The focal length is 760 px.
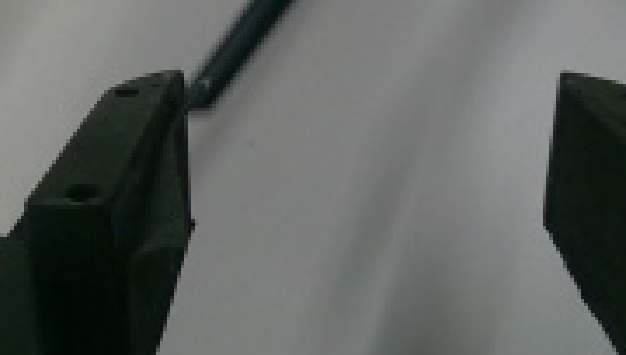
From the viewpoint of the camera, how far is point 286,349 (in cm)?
14.4

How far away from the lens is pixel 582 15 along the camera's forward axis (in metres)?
0.165

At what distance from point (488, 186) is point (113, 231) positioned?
98 mm

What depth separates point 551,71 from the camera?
0.161 metres

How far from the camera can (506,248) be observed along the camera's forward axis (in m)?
0.148

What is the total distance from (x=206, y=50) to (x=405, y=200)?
5.6cm

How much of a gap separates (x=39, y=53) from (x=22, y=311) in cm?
12.2

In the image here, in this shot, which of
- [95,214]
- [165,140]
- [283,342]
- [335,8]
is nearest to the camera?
[95,214]

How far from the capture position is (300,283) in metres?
0.149

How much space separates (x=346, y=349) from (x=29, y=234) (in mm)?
83

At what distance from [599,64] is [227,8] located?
8.3 cm

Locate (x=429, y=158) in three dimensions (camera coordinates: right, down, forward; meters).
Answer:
(0.024, -0.004, 0.156)

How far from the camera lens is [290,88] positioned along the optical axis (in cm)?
16.4

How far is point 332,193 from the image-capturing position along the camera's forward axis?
0.507ft

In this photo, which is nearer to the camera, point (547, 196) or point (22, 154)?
point (547, 196)

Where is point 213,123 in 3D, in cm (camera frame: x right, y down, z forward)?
(-2.1, -1.2, 16.2)

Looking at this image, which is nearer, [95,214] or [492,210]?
[95,214]

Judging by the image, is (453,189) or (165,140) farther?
(453,189)

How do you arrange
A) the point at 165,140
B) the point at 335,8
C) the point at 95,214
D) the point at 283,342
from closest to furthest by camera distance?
the point at 95,214 < the point at 165,140 < the point at 283,342 < the point at 335,8

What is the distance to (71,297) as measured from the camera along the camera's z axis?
7.3cm

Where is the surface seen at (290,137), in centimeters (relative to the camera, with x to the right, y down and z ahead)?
(-0.5, -0.9, 16.0)

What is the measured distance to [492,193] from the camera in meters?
0.152
